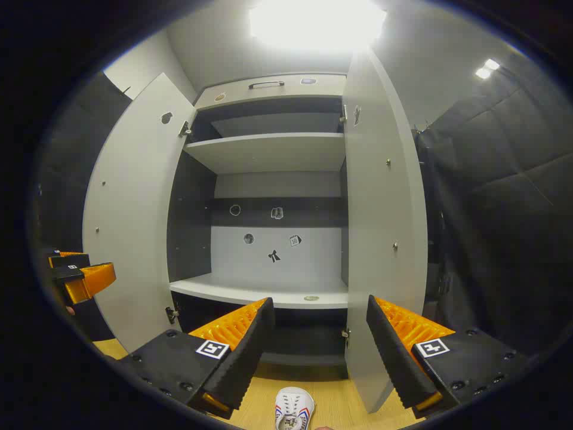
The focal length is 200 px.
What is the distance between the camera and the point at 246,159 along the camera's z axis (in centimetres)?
61.5

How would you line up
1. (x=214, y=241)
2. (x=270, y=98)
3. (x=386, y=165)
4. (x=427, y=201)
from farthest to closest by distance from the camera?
(x=427, y=201)
(x=214, y=241)
(x=270, y=98)
(x=386, y=165)

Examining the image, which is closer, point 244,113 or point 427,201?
point 244,113

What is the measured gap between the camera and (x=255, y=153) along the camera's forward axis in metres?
0.57

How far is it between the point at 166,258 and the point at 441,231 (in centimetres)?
125.8

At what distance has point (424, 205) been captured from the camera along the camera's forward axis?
0.13 metres

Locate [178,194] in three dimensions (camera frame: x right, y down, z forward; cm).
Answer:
(-33.0, -7.0, 51.0)

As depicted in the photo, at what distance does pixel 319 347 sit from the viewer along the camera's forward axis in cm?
39.9

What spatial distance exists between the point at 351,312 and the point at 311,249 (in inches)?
13.93

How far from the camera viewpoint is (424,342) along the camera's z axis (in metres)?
0.05

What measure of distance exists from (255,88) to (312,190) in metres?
0.47

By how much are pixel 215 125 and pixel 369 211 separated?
0.65 meters

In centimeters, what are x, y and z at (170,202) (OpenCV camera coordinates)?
(-33.3, -4.2, 47.0)

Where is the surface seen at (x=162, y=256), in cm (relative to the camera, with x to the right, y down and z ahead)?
(-33.4, 11.7, 41.4)

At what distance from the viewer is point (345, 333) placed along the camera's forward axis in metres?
0.33

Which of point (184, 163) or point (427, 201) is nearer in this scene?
point (184, 163)

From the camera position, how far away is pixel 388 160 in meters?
0.17

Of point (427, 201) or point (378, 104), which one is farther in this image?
point (427, 201)

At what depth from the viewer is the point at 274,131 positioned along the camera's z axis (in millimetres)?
659

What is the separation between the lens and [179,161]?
493mm

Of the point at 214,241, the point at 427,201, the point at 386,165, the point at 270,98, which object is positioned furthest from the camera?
the point at 427,201

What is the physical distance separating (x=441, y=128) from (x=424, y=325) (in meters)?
1.22

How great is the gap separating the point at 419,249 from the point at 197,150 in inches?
24.41
